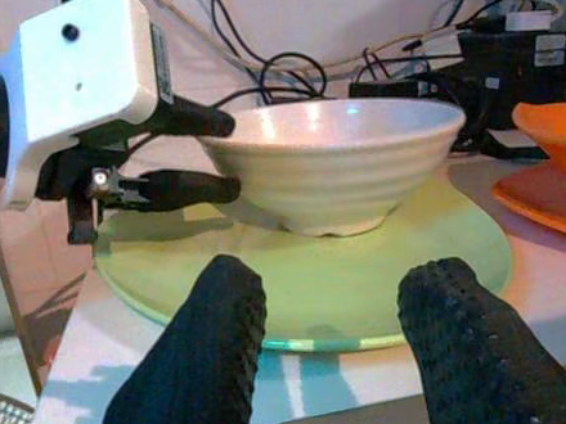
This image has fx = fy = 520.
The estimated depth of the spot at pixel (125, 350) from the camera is 0.229 metres.
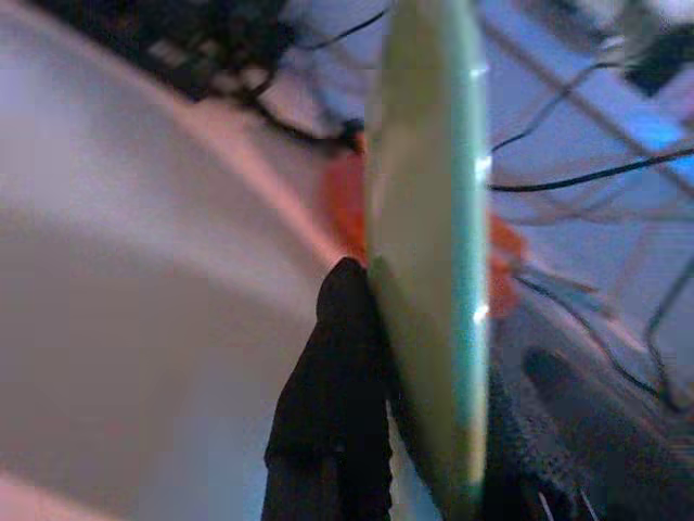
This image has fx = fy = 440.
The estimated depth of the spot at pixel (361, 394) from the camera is 0.063 metres.
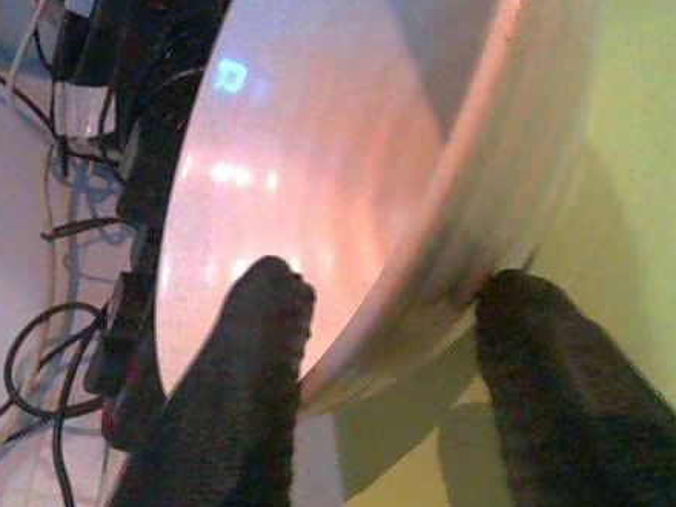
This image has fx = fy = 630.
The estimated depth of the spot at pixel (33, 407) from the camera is 0.488 metres.
